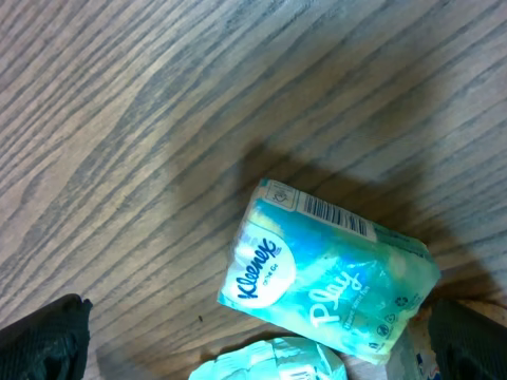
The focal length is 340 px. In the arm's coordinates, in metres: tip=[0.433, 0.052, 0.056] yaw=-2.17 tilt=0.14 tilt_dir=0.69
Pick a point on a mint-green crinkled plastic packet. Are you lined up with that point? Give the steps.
Mint-green crinkled plastic packet: pixel (330, 276)
Going straight down, the gripper lands at: (279, 248)
Offset right in the picture ~ 0.019 m
Offset up in the picture ~ -0.010 m
Picture right, in the arm's axes = (cos(yaw), sin(yaw)) = (cos(-2.17), sin(-2.17)) = (-0.564, -0.826)
Picture up, in the arm's axes = (-sin(yaw), cos(yaw)) = (0.826, -0.564)
Move = offset right * picture right + offset up * picture up = 0.019 * (-0.564, -0.826) + (-0.010) * (0.826, -0.564) = (-0.019, -0.010) m
Goal = tip + move = (0.433, 0.052) + (-0.019, -0.010) = (0.414, 0.042) m
Length of the move = sqrt((-0.019)**2 + (-0.010)**2) = 0.021 m
Lined up (within 0.02 m)? 0.021 >= 0.02, so no
